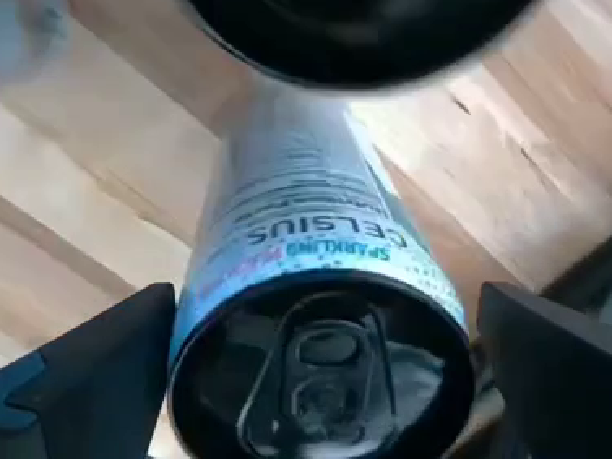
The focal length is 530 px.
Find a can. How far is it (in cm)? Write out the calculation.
Position in the image: (318, 398)
Endpoints: (190, 267), (467, 344)
Apparent span = √((467 − 190)² + (344 − 267)²) = 288 px
True span ≈ 5.2 cm
Depth = focal length × true span / apparent span = 530 × 5.2 / 288 = 9.6 cm
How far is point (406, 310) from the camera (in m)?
0.088
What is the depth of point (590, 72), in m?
0.223
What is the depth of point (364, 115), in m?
0.228
